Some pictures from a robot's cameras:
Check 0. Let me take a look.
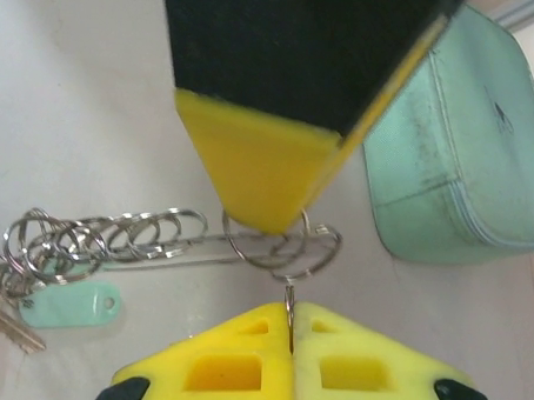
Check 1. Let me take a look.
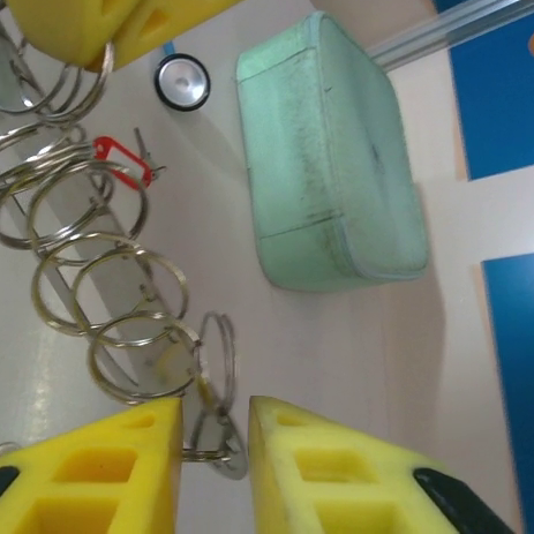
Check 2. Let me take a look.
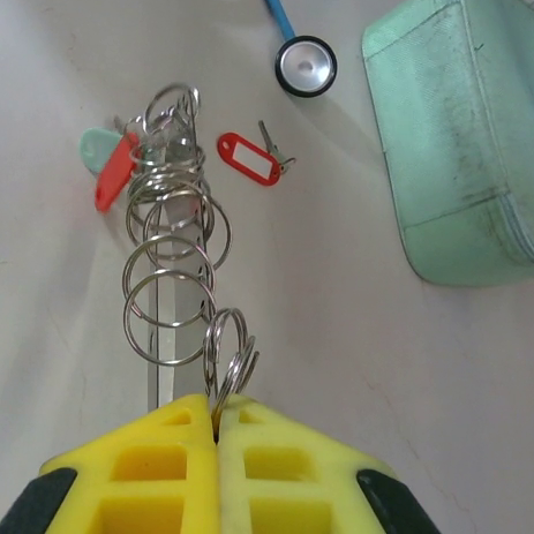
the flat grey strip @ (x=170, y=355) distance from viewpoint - 0.233 m
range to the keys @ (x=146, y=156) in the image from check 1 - 0.331 m
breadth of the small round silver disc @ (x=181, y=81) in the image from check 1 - 0.046 m
